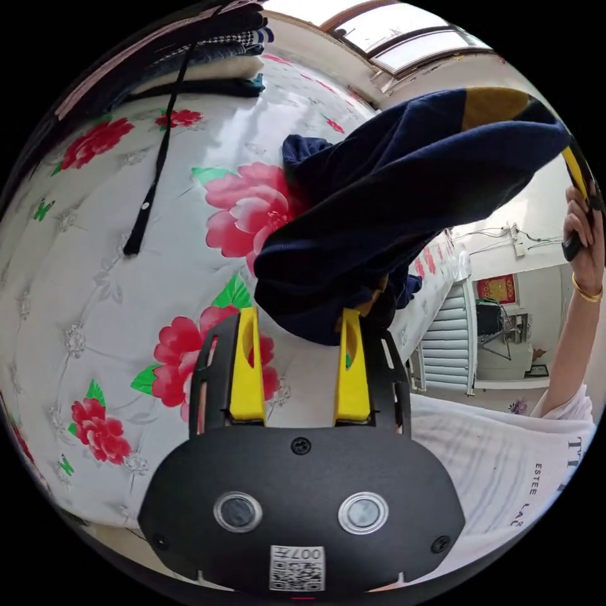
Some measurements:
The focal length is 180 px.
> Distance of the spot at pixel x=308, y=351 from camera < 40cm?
yes
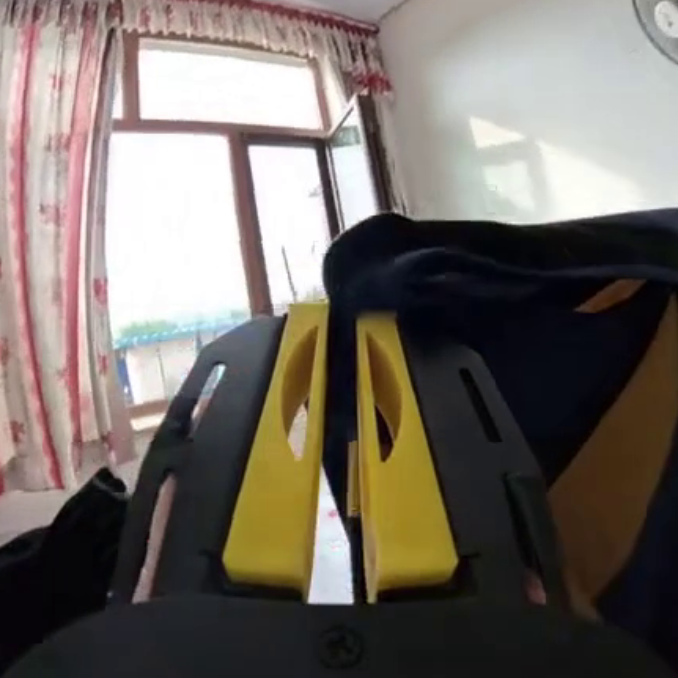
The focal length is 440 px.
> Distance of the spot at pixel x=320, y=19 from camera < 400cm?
yes
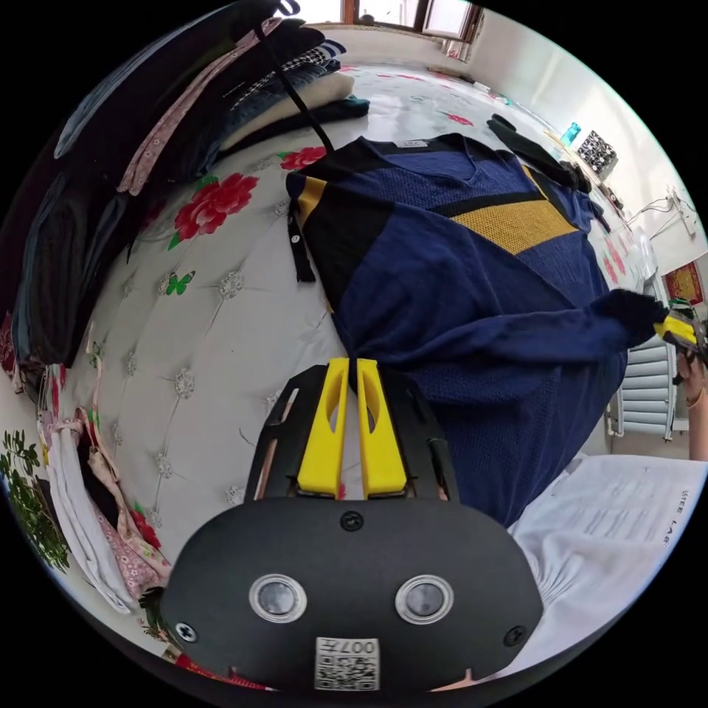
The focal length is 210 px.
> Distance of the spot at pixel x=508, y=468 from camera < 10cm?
no
